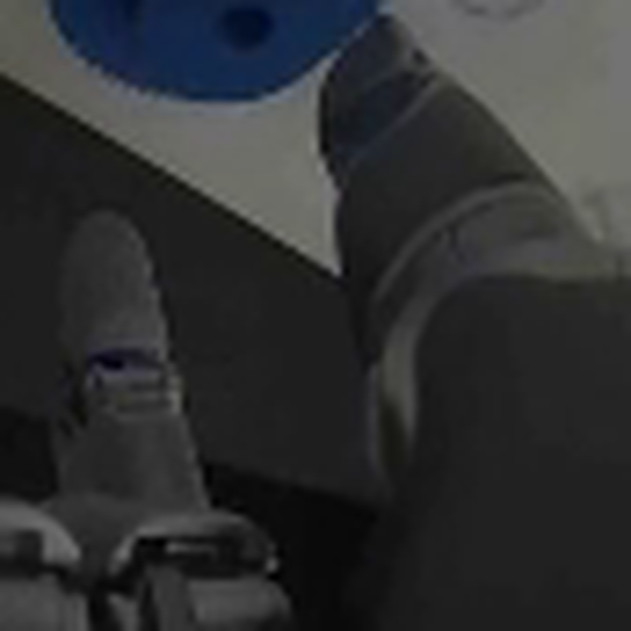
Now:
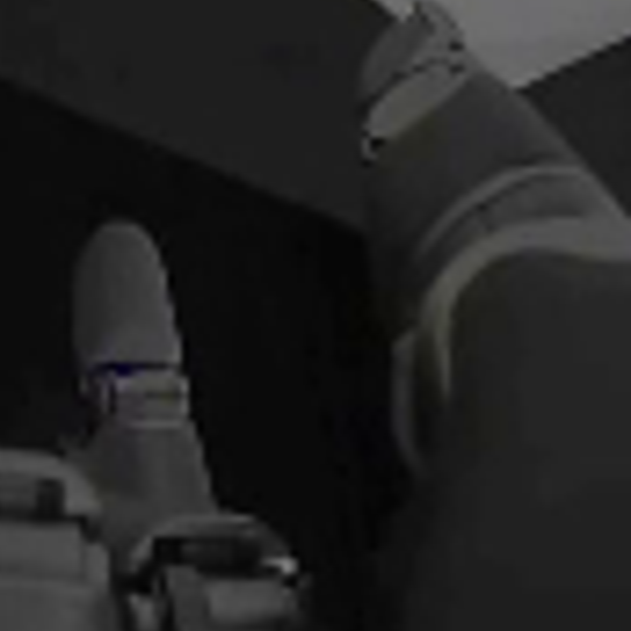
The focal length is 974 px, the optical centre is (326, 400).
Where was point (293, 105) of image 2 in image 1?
[329, 421]
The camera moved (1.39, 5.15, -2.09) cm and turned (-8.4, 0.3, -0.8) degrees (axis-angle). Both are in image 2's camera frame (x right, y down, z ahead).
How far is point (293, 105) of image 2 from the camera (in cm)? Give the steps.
In image 1: (329, 421)
Lens distortion: too large to triangulate
Estimated depth ≈ 41.5 cm
